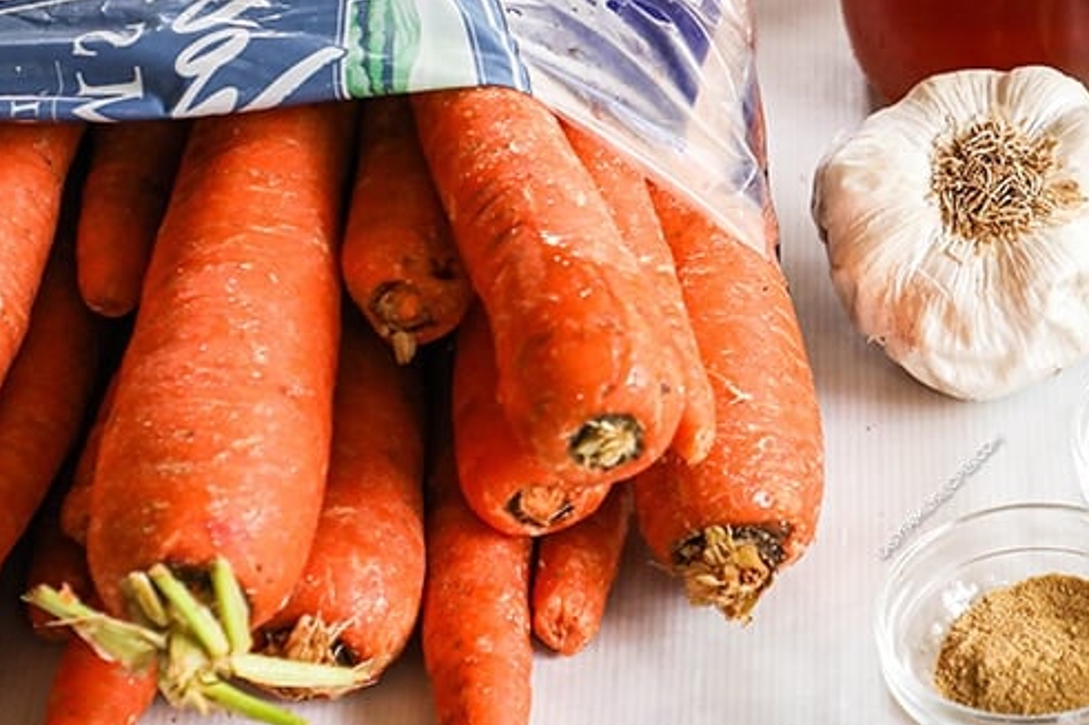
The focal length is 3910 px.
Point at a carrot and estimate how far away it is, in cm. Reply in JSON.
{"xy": [231, 364], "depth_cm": 69.7}
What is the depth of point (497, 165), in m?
0.715
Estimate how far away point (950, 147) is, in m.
0.775
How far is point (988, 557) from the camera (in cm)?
74.3
